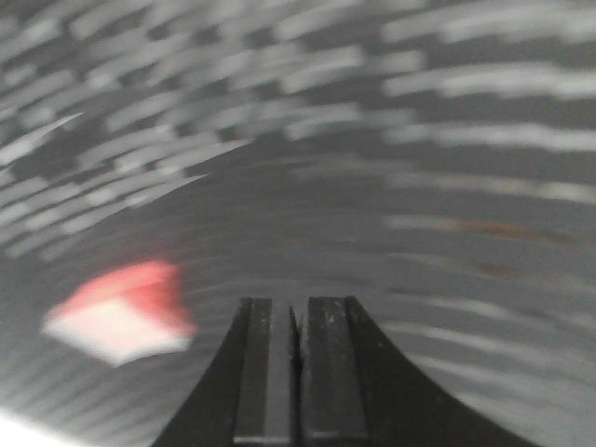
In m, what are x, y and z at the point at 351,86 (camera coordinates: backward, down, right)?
(-0.139, -0.037, 0.016)

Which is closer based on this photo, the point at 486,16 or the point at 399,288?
the point at 486,16

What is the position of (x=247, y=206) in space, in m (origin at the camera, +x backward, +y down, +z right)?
(-0.175, -0.001, -0.019)

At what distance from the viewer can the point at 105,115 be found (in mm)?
176

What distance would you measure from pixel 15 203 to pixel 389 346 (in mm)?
198

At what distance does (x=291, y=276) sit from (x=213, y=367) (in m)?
0.103

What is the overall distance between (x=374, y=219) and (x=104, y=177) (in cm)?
11.2

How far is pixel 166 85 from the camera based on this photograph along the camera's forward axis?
0.527 ft

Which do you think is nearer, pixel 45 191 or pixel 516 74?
pixel 516 74

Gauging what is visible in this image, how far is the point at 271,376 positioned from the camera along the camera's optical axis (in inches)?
3.17

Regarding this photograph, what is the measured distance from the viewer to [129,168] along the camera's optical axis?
18.4cm

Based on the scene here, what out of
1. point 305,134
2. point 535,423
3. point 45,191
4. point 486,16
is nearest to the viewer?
point 486,16

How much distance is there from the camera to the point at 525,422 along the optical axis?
180mm

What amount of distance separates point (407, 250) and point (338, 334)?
0.074 meters

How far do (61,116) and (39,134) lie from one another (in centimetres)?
1.7

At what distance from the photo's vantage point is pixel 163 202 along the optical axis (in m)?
0.188

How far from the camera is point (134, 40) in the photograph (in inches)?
6.16

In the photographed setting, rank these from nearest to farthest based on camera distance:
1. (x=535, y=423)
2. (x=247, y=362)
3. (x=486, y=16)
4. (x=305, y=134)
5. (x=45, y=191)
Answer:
1. (x=247, y=362)
2. (x=486, y=16)
3. (x=305, y=134)
4. (x=535, y=423)
5. (x=45, y=191)

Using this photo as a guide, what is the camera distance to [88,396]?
0.949ft

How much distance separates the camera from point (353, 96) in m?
0.140

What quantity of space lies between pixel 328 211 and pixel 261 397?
3.71 inches

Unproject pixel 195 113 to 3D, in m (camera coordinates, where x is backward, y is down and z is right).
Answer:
(-0.162, -0.033, -0.036)
